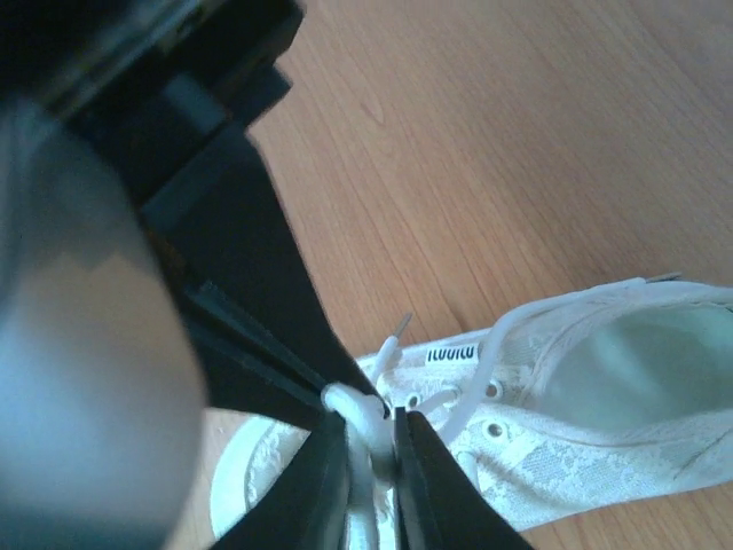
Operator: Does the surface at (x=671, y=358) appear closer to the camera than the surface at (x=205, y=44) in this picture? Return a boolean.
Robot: false
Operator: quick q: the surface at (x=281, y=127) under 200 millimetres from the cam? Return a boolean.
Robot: false
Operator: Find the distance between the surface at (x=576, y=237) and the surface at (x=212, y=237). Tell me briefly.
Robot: 207 millimetres or so.
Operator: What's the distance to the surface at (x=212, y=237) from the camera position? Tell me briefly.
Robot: Around 71 millimetres.
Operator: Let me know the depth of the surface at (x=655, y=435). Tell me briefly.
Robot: Depth: 135 millimetres.
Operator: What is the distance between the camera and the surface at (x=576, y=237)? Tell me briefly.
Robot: Estimated at 230 millimetres.
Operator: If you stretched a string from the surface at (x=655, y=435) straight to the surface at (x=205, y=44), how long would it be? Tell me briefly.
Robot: 157 millimetres or so.
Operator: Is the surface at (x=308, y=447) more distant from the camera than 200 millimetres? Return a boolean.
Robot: false
